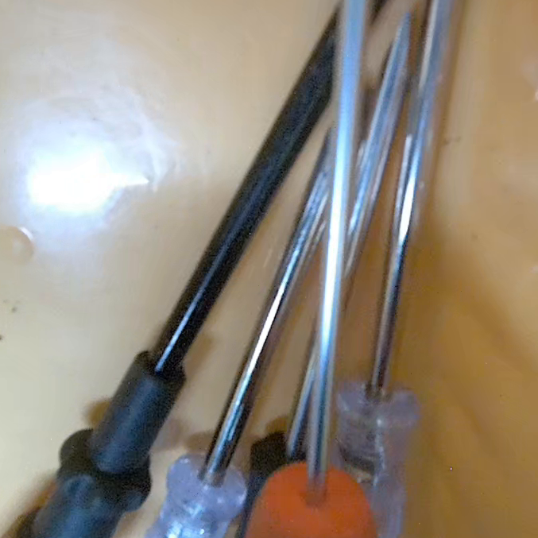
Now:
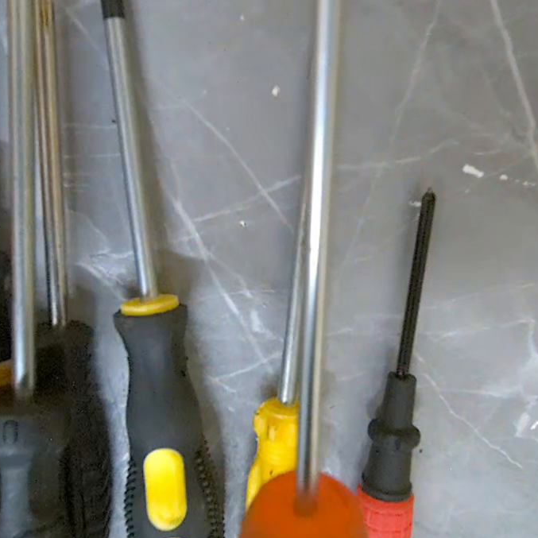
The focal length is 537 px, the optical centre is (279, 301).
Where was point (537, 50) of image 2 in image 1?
out of view
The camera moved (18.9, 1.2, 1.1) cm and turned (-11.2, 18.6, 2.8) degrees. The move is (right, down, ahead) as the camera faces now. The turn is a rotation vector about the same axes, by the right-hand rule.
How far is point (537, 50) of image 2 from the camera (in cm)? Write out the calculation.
In image 1: out of view, so can't triangulate
Depth ≈ 14.3 cm
